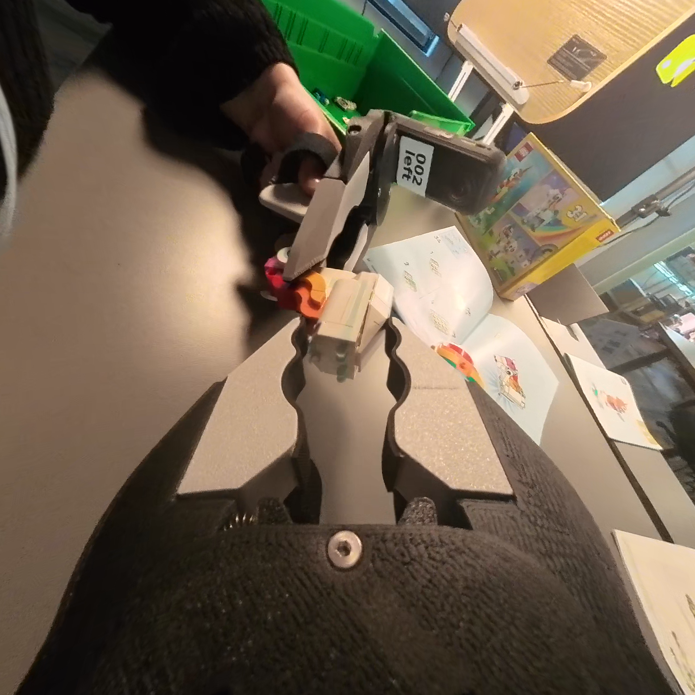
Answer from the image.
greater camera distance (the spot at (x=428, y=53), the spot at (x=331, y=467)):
The spot at (x=428, y=53)
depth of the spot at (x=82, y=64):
23 cm
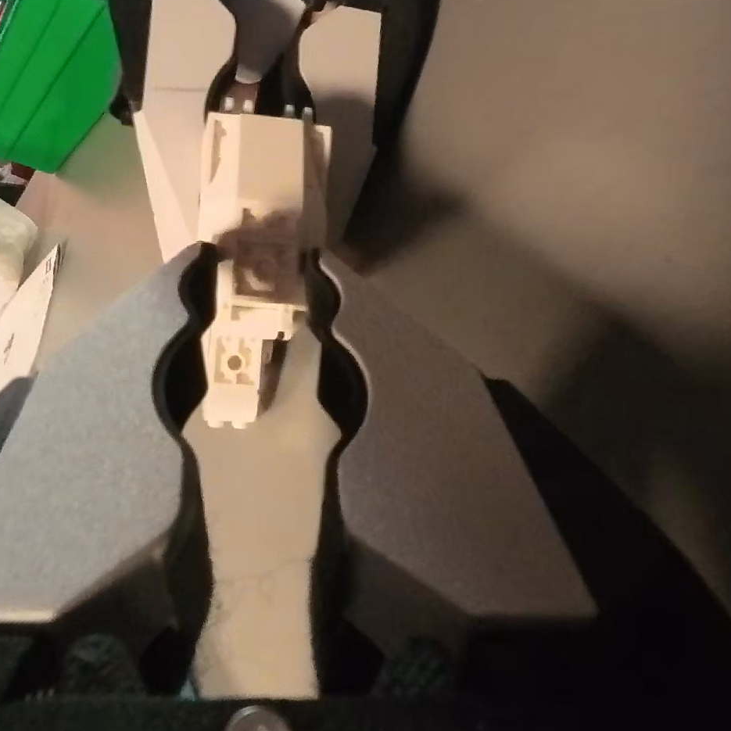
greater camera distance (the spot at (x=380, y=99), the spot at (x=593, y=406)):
The spot at (x=380, y=99)
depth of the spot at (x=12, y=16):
41 cm
